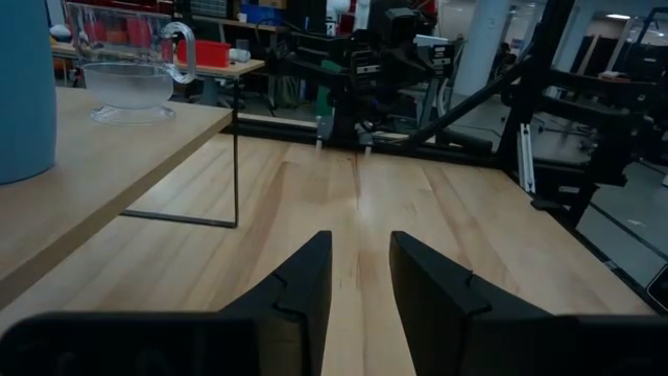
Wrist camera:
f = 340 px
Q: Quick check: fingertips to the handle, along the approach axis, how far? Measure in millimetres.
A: Something like 198 millimeters.
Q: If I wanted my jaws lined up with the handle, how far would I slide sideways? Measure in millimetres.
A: For the handle: 139 millimeters to the left.
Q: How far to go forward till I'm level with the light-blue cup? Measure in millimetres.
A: Around 73 millimeters to go.
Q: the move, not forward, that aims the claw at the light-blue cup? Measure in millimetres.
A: Move 157 millimeters to the left and 58 millimeters up.
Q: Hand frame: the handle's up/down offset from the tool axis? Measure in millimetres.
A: Moving 87 millimeters up aligns it.
